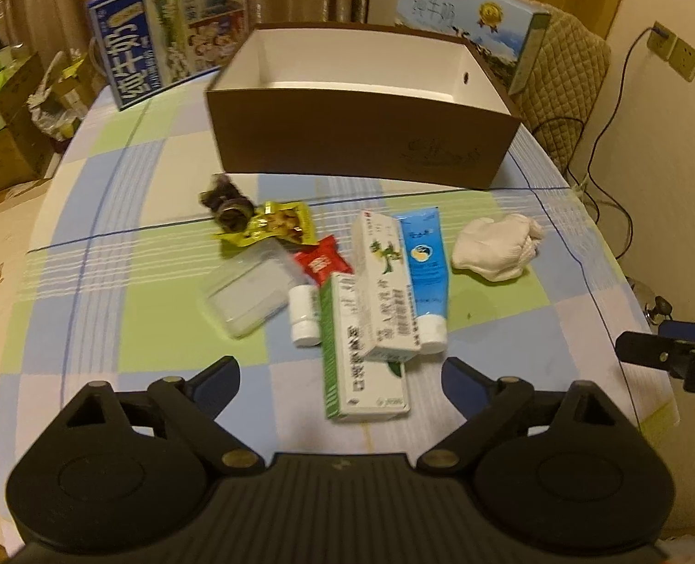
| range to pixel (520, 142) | 0.467 metres. |
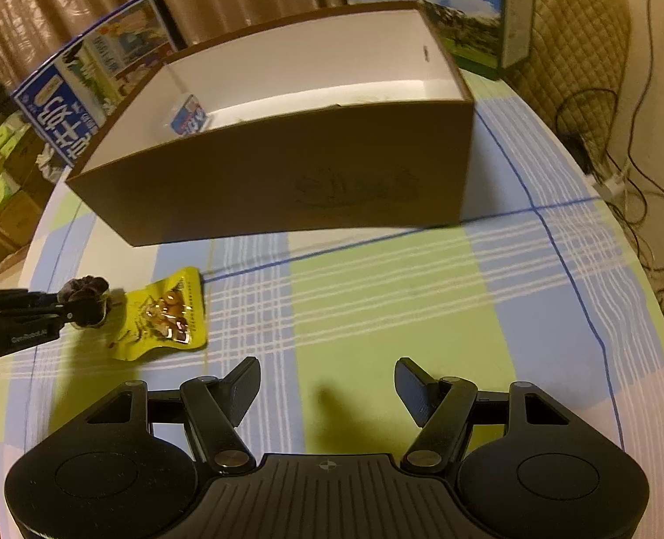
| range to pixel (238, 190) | 0.237 metres. |
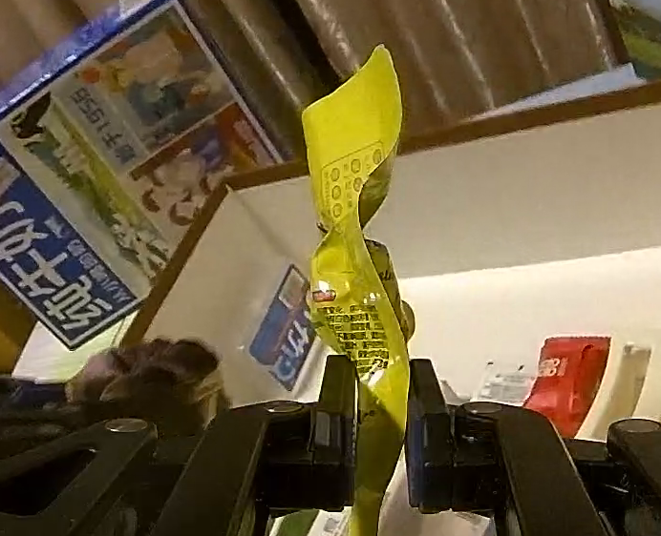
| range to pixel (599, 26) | 1.304 metres. |
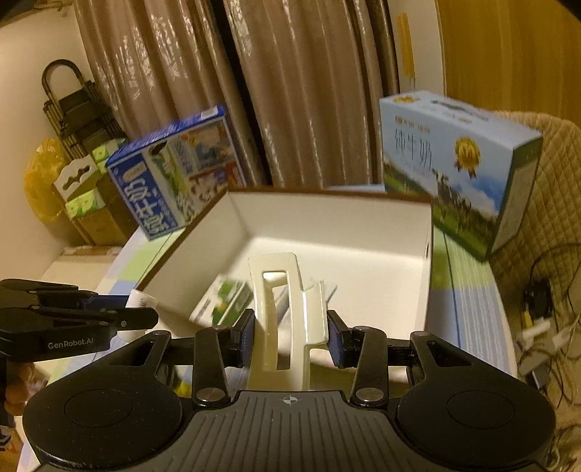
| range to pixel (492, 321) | 0.290 metres. |
